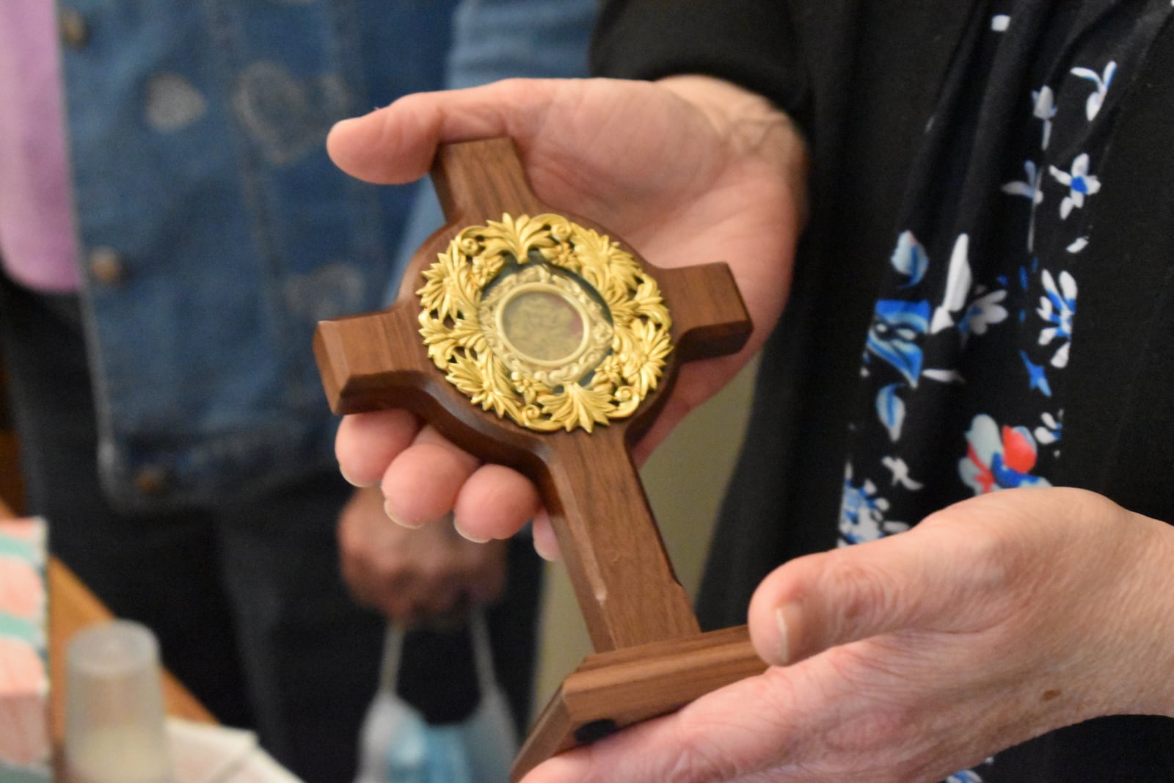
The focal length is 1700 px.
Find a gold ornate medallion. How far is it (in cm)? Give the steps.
Location: (544, 323)
Edge pixels: (424, 276), (663, 365)
Size in pixels = sqrt((663 - 424)^2 + (365 - 276)^2) = 255 px
Real size ≈ 7.0 cm
Distance from the camera = focal length * real size / size in pixels = 1700 * 7.0 / 255 = 46.7 cm
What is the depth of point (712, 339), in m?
0.478
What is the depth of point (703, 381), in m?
0.503
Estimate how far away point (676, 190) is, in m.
0.498
